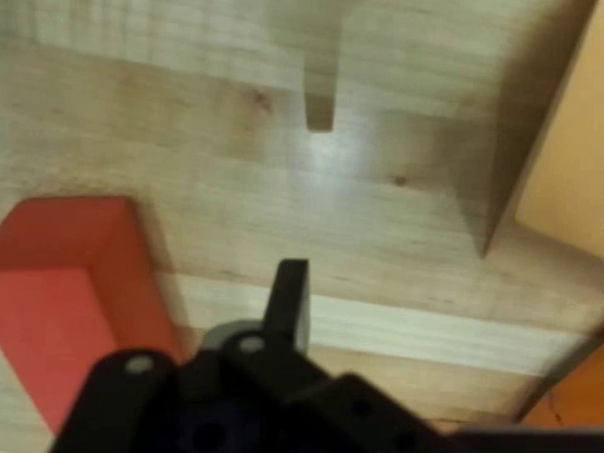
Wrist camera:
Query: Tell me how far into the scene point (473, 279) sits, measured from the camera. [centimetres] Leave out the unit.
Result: 21.1
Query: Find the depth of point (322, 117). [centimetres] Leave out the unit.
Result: 17.8
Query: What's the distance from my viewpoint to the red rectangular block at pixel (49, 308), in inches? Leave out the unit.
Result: 7.3
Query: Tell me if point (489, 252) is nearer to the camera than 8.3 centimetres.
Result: no
